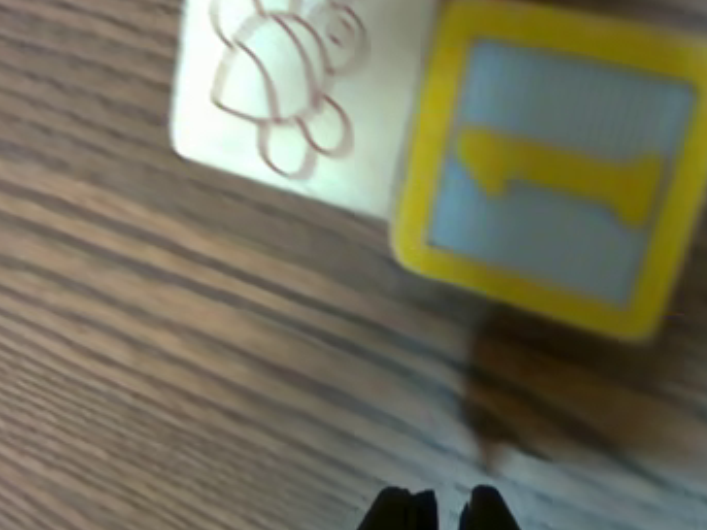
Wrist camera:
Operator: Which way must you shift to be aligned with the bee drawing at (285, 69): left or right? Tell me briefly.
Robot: Hmm, left.
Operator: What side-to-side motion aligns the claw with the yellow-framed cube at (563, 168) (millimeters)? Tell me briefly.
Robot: Around 15 millimetres to the right.
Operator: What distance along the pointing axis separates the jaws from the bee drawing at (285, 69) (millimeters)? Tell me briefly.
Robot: 7 millimetres forward.
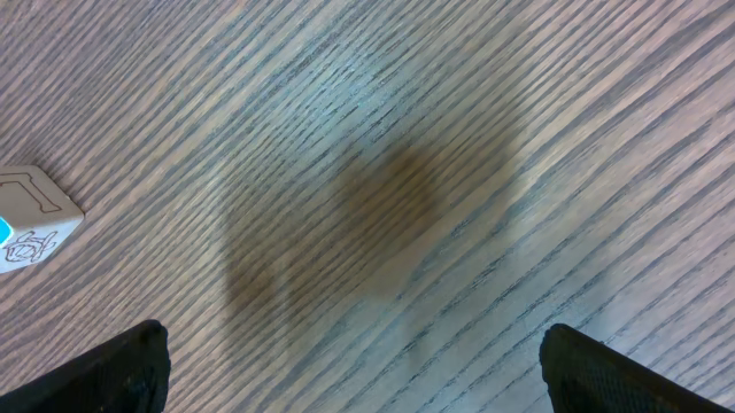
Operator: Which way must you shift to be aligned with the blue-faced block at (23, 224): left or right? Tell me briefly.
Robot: Hmm, left.
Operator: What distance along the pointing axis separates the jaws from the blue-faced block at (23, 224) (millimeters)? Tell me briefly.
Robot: 49 millimetres forward.
